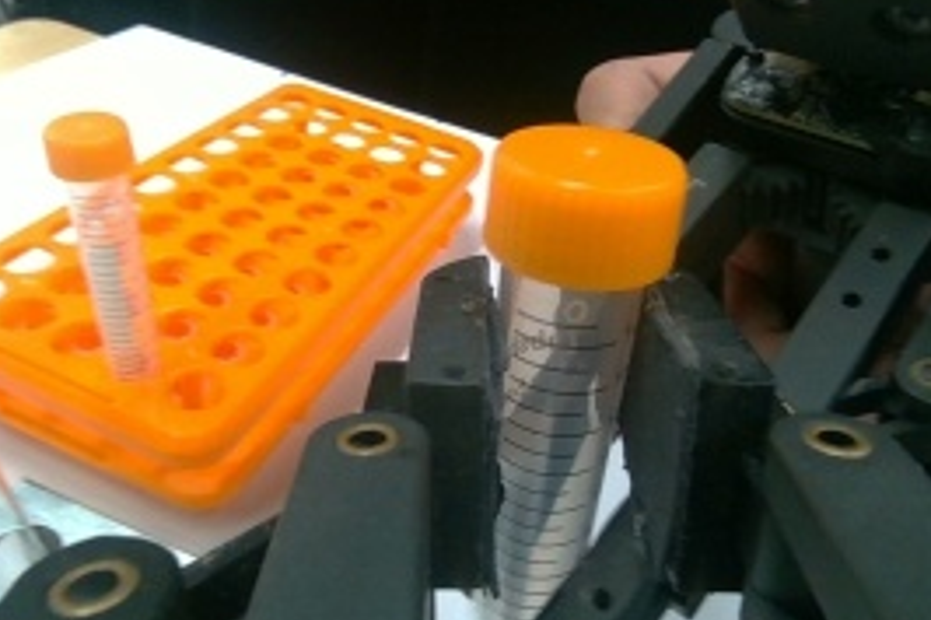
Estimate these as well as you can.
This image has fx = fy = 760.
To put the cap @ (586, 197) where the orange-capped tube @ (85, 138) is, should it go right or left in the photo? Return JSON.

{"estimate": "left"}

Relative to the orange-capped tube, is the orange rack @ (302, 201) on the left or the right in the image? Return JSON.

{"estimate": "right"}

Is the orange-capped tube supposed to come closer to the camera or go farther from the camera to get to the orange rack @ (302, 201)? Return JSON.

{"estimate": "farther"}

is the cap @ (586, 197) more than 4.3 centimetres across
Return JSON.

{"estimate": false}

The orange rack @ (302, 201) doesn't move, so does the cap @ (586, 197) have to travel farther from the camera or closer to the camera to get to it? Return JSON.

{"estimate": "farther"}

